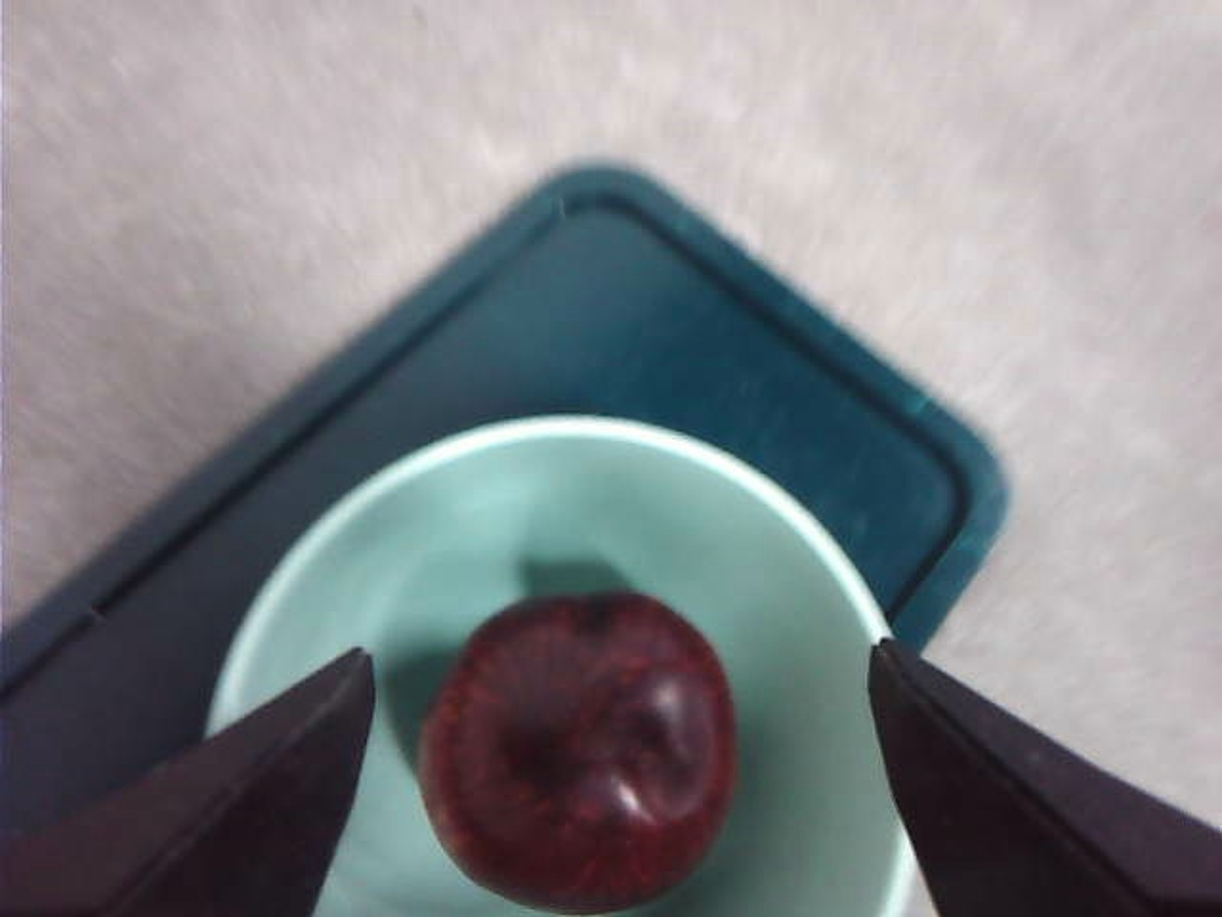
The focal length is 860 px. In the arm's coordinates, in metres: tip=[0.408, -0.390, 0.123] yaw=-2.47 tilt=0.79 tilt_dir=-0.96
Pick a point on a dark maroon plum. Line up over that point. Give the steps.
Dark maroon plum: at (579, 749)
Spot straight below the gripper: (620, 704)
Offset right in the picture ≈ -0.007 m
Offset up in the picture ≈ -0.007 m
Picture right, in the arm's axes = (cos(yaw), sin(yaw)) = (cos(-2.47), sin(-2.47)) = (-0.783, -0.622)
Picture up, in the arm's axes = (-sin(yaw), cos(yaw)) = (0.622, -0.783)
Move = offset right * picture right + offset up * picture up = -0.007 * (-0.783, -0.622) + (-0.007) * (0.622, -0.783) = (0.001, 0.010) m
New position = tip + move = (0.408, -0.390) + (0.001, 0.010) = (0.409, -0.380) m
Length of the move = sqrt(0.001^2 + 0.010^2) = 0.010 m
Lined up before moving (within 0.02 m)? 0.010 < 0.02, so yes
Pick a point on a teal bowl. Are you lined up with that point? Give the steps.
Teal bowl: at (764, 535)
Spot straight below the gripper: (620, 704)
Offset right in the picture ≈ 0.031 m
Offset up in the picture ≈ 0.036 m
Picture right, in the arm's axes = (cos(yaw), sin(yaw)) = (cos(-2.47), sin(-2.47)) = (-0.783, -0.622)
Picture up, in the arm's axes = (-sin(yaw), cos(yaw)) = (0.622, -0.783)
Move = offset right * picture right + offset up * picture up = 0.031 * (-0.783, -0.622) + 0.036 * (0.622, -0.783) = (-0.002, -0.047) m
New position = tip + move = (0.408, -0.390) + (-0.002, -0.047) = (0.406, -0.437) m
Length of the move = sqrt((-0.002)^2 + (-0.047)^2) = 0.047 m
Lined up (within 0.02 m)? 0.047 >= 0.02, so no
